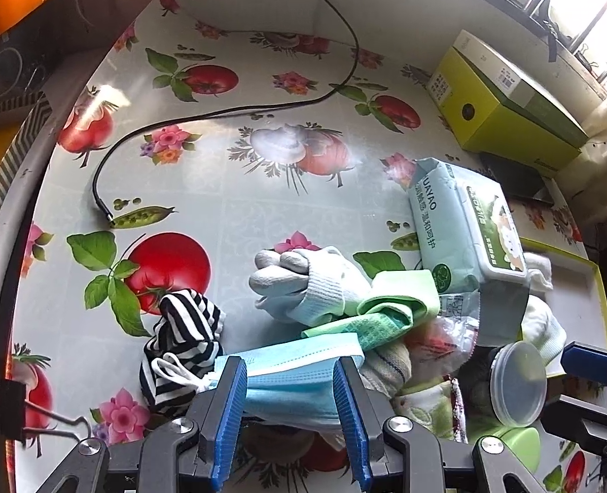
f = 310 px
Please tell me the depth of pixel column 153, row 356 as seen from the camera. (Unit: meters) approximately 0.180 m
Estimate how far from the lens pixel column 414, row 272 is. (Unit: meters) approximately 0.236 m
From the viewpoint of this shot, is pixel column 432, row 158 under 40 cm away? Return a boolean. true
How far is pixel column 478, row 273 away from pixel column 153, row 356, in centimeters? approximately 24.3 cm
